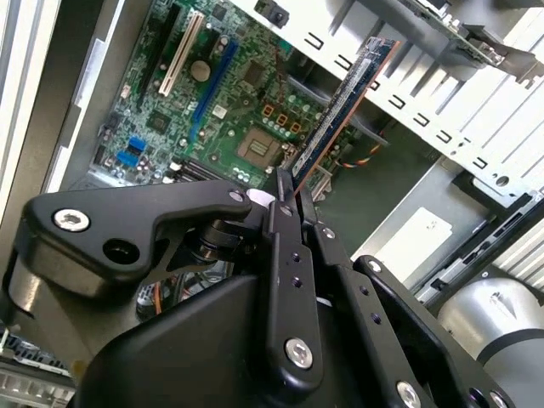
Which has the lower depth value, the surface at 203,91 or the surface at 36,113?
The surface at 36,113.
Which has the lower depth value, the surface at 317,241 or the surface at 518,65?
The surface at 317,241.
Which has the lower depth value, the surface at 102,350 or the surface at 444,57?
The surface at 102,350.
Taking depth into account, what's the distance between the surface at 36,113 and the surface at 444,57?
38.0 centimetres.
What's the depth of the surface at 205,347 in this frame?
6.3 centimetres.
